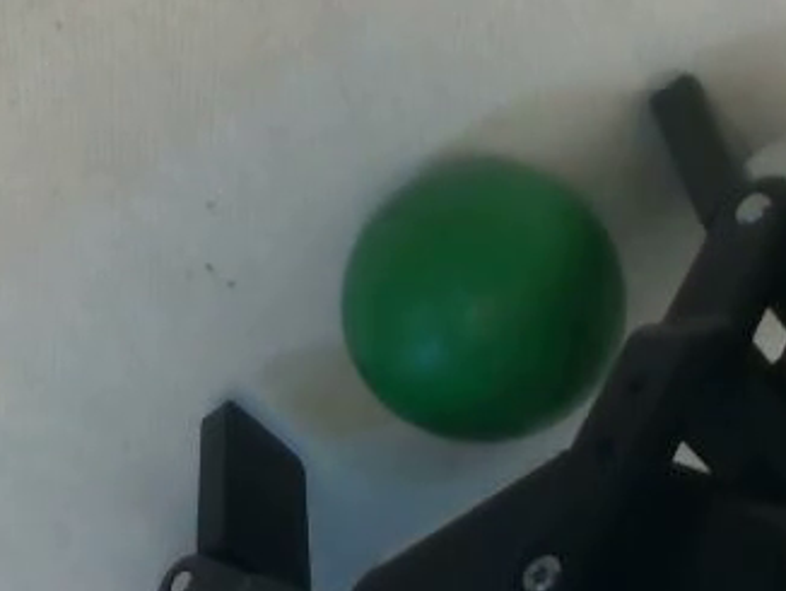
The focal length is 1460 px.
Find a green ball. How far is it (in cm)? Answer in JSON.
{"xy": [485, 276], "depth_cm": 21.0}
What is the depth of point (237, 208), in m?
0.243
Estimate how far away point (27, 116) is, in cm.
23.2
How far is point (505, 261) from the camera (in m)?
0.210
